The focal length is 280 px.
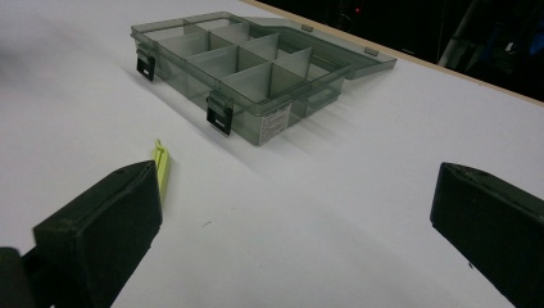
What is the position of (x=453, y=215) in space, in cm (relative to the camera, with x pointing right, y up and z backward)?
(5.2, -1.8, -7.9)

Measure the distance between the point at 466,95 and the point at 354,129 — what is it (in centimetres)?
19.3

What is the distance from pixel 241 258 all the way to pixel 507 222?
0.126m

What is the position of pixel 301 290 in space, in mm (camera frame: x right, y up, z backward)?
(16, -73, -149)

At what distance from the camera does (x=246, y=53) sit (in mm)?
277

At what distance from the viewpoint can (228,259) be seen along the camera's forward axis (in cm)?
15.7

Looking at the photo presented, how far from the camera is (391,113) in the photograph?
0.294 m

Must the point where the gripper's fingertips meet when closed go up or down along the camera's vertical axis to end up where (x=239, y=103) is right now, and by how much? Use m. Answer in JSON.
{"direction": "up", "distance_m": 0.047}

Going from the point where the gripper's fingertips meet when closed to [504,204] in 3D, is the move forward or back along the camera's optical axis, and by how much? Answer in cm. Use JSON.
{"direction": "back", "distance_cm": 4.7}

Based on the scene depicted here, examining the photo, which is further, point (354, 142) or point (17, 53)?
point (17, 53)

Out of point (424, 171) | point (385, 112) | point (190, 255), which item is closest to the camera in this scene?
point (190, 255)

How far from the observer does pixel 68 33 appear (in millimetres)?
365

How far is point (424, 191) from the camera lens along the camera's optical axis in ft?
0.699

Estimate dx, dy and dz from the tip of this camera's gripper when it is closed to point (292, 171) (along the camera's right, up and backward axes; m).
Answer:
(0.008, -0.005, -0.102)

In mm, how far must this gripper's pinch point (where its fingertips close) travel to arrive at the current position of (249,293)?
75

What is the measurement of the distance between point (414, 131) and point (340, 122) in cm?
7.3

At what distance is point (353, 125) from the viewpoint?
0.270 metres

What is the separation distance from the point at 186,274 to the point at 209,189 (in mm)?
60

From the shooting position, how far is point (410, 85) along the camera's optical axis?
350mm

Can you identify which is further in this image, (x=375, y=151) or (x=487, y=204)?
(x=375, y=151)

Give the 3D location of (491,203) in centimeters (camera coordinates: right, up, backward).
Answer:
(5.5, -1.2, -6.9)

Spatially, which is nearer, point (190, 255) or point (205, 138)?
point (190, 255)

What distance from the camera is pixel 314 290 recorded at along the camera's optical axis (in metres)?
0.150

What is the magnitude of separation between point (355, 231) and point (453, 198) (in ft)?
0.357

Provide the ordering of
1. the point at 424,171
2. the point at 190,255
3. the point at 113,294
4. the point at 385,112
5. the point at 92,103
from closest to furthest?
the point at 113,294
the point at 190,255
the point at 424,171
the point at 92,103
the point at 385,112

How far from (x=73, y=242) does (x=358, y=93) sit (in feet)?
1.016

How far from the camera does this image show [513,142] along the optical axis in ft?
0.912
